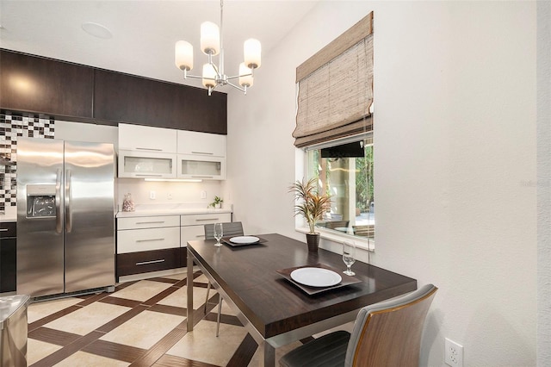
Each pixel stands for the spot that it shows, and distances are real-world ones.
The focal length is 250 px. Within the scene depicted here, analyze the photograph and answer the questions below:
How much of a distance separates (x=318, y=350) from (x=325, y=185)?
135cm

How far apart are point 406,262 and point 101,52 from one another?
3735 millimetres

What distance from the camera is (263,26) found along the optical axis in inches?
95.3

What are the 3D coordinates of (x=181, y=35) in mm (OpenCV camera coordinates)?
(-990, -1550, 2598)

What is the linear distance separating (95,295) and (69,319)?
556 millimetres

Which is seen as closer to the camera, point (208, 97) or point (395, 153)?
point (395, 153)

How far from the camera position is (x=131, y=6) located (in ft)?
7.18

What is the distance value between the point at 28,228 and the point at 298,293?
3.09 m

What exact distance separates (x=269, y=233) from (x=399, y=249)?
4.83 ft

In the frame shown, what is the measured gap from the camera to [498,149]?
1039 mm

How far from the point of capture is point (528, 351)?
95 centimetres

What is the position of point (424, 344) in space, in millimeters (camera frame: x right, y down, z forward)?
(788, 852, 1313)

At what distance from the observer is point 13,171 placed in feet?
10.1

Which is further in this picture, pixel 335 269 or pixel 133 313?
pixel 133 313

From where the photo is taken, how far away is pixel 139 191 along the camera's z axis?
3.75 meters

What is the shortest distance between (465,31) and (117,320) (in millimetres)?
3268

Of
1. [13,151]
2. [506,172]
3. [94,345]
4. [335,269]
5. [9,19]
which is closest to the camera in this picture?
[506,172]

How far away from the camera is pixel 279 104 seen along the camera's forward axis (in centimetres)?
262

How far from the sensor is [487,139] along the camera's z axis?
3.51ft

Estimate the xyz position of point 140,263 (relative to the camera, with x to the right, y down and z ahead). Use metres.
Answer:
(-1.75, 1.03, 3.21)

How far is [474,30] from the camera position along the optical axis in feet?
3.65

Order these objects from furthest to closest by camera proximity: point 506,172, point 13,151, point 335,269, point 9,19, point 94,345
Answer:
point 13,151 → point 9,19 → point 94,345 → point 335,269 → point 506,172

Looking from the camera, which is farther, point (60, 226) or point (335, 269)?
point (60, 226)
